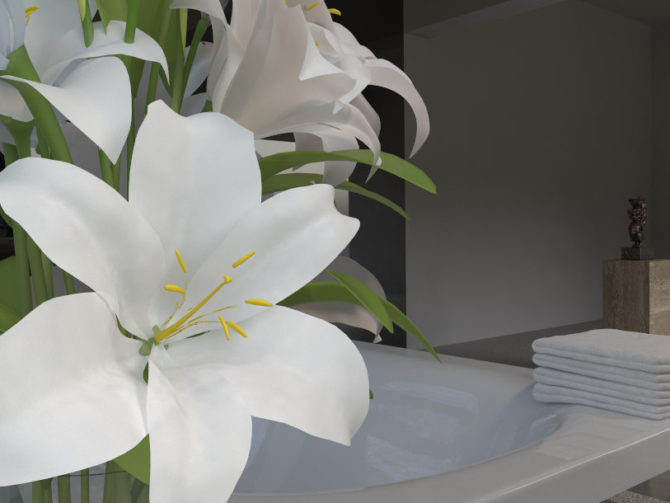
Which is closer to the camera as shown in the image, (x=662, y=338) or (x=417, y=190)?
(x=662, y=338)

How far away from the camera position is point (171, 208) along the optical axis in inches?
14.9

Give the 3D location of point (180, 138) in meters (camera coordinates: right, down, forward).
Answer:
(-0.08, -0.06, 0.38)

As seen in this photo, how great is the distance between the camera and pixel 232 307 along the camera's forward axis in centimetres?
35

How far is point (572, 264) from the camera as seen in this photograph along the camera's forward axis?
6695 mm

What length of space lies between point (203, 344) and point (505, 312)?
5886 mm

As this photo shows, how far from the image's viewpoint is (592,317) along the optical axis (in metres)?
6.93

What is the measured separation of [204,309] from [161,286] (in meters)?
0.03

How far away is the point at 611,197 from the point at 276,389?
7330mm

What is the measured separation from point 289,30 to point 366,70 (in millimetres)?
69

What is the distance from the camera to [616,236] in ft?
23.6

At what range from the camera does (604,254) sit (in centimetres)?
705

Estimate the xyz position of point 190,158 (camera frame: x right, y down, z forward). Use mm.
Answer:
(-75, -48, 382)

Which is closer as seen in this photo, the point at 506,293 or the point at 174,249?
the point at 174,249

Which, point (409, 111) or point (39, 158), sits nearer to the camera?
point (39, 158)

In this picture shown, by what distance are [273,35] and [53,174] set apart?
0.15 meters

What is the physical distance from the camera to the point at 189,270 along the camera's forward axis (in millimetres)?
396

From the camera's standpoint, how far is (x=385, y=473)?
2.02 metres

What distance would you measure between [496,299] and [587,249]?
1.42m

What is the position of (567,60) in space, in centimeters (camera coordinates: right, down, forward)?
(212, -174, 660)

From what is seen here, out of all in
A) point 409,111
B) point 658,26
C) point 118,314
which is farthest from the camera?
point 658,26

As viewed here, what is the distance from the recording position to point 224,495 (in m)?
0.31

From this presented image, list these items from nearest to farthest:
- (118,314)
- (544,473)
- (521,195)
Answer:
(118,314)
(544,473)
(521,195)
